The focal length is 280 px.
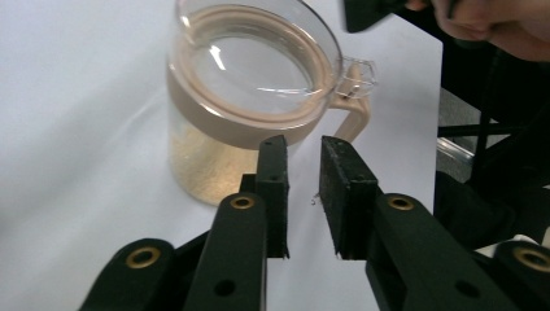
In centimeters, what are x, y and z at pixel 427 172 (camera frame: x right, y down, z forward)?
(14.2, 1.6, 26.1)

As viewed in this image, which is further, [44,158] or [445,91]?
[445,91]

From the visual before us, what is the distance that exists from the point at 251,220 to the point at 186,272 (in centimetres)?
2.0

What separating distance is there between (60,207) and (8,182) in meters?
0.032

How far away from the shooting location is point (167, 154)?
195 mm

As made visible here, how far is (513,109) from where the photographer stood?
121.3 cm

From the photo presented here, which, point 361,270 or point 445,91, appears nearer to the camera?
point 361,270

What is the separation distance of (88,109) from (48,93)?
1.11 inches

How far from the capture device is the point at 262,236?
61 millimetres

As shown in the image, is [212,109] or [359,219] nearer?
[359,219]

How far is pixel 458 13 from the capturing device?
16.4 centimetres

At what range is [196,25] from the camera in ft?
0.424

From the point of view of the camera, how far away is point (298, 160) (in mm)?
226

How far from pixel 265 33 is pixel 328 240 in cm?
14.2

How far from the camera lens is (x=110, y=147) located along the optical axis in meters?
0.187

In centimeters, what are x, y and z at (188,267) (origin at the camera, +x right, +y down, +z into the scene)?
(-2.1, 2.7, 6.7)

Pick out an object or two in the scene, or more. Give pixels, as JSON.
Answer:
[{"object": "handle", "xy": [353, 119]}]

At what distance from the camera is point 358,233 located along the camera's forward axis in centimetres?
8.0
